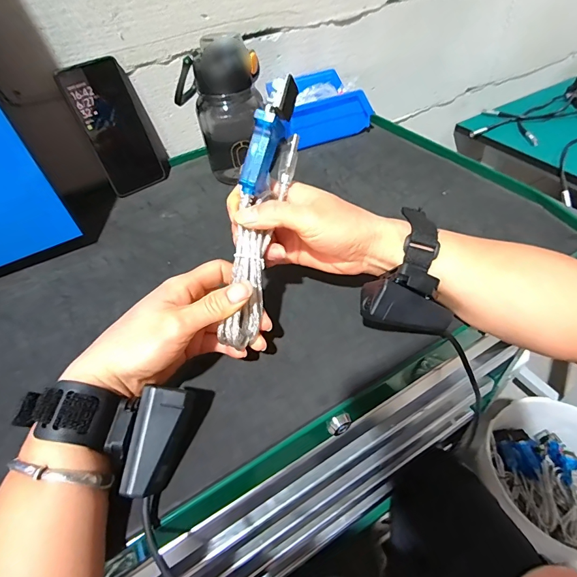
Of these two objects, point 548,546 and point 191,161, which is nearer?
point 191,161

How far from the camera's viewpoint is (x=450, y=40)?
2.385 feet

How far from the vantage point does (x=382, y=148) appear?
21.90 inches

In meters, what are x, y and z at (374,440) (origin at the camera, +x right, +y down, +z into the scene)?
(0.099, 0.176, 0.428)

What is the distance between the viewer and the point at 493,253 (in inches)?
12.07

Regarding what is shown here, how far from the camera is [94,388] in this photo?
237 mm

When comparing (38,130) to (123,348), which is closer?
(123,348)

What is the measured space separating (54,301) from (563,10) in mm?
1166

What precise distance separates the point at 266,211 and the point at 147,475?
19.6 centimetres

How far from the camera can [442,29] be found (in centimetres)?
70.3

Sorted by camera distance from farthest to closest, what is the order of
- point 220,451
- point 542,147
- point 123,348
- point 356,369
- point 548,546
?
point 542,147
point 548,546
point 356,369
point 220,451
point 123,348

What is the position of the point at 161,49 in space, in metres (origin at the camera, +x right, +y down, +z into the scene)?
(-0.169, -0.318, 0.491)

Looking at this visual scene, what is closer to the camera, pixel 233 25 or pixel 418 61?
pixel 233 25

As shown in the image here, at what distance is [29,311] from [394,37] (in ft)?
2.352

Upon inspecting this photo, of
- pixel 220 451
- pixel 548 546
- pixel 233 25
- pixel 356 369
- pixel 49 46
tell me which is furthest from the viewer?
pixel 548 546

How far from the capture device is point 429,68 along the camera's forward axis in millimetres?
743

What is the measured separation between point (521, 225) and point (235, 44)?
0.383 m

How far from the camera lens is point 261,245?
0.976 ft

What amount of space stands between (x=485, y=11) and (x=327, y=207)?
0.735 m

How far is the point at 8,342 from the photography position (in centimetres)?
37.3

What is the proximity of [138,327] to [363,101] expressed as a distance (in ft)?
1.568

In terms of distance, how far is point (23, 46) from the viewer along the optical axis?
0.421 m

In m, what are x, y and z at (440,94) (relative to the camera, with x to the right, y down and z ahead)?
(0.331, -0.420, 0.803)
